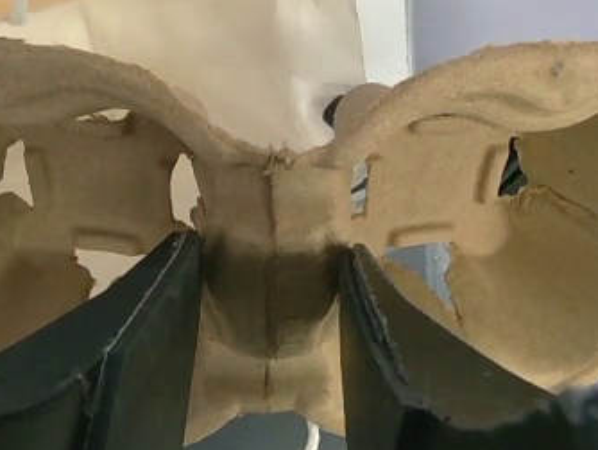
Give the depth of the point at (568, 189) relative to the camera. roughly 7.2 inches
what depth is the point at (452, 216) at roughly 7.3 inches
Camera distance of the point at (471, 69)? roughly 5.4 inches
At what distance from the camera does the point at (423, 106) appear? roughly 5.4 inches
